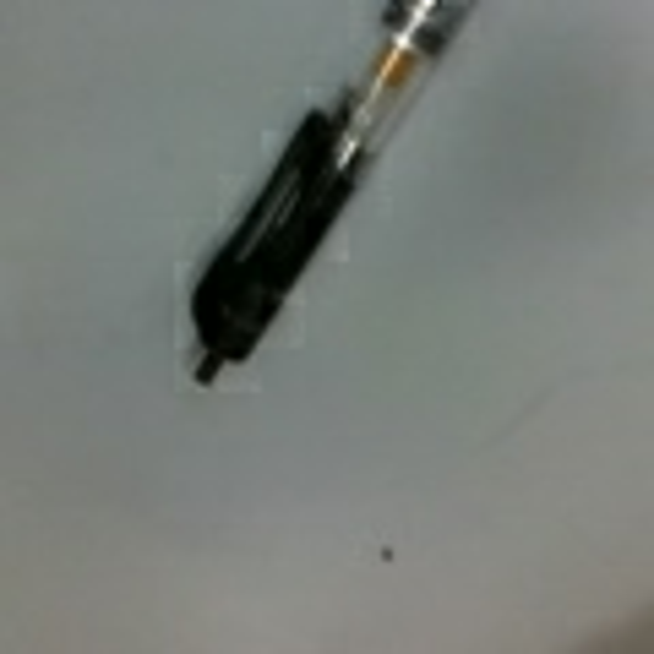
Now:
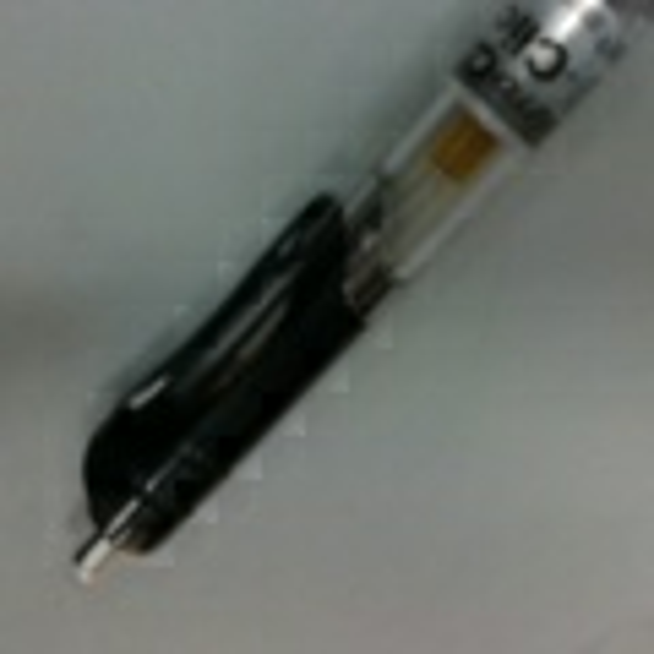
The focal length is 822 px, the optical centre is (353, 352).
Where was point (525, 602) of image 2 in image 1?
[492, 369]
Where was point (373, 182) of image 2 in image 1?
[343, 95]
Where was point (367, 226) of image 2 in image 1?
[343, 124]
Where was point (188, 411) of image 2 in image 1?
[252, 263]
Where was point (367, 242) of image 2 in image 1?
[346, 134]
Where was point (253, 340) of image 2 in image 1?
[286, 210]
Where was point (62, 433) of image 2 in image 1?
[175, 297]
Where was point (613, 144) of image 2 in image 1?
[490, 49]
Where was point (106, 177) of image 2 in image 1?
[180, 122]
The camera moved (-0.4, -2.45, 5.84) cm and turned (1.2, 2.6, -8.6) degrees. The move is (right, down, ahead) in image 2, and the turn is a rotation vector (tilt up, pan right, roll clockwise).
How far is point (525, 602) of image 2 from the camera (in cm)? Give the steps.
In image 1: (492, 369)
Lens distortion: small
With the camera's turn undone = (492, 369) rotated by (-1.2, -2.6, 8.6) degrees = (449, 404)
Parallax in y = 404 − 602 = -198 px
Pixels from centre = 404 − 352 = 52 px
Depth = (focal length × move down − pixels from centre × move ahead) ÷ parallax = (822 × (-2.45) − 52 × 5.84) ÷ (-198) = (-2013.9 − 303.68) ÷ (-198) = -2317.58 ÷ (-198) = 11.7 cm
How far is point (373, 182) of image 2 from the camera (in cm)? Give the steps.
In image 1: (343, 95)
Lens distortion: small
With the camera's turn undone = (343, 95) rotated by (-1.2, -2.6, 8.6) degrees = (343, 112)
Parallax in y = 112 − 182 = -70 px
Pixels from centre = 112 − 352 = -240 px
Depth = (focal length × move down − pixels from centre × move ahead) ÷ parallax = (822 × (-2.45) − (-240) × 5.84) ÷ (-70) = (-2013.9 − (-1401.6)) ÷ (-70) = -612.3 ÷ (-70) = 8.7 cm
